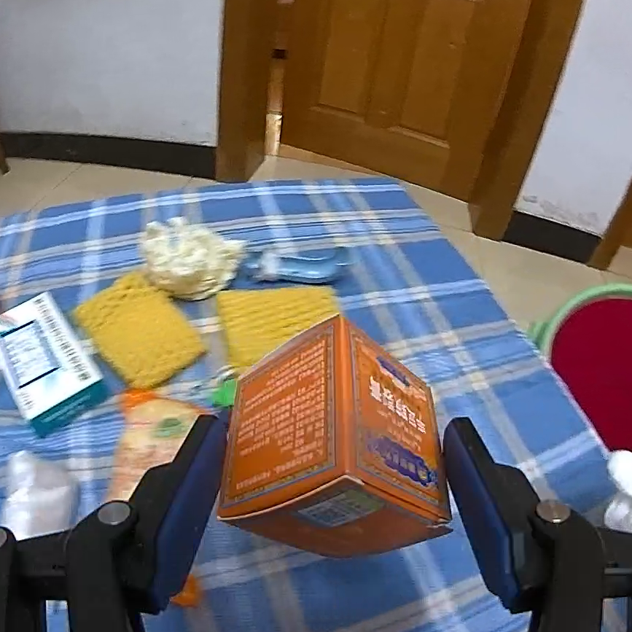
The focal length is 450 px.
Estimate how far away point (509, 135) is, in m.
1.228
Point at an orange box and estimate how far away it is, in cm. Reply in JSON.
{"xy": [334, 451], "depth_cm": 8.8}
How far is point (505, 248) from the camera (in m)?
1.429
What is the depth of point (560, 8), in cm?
90.0
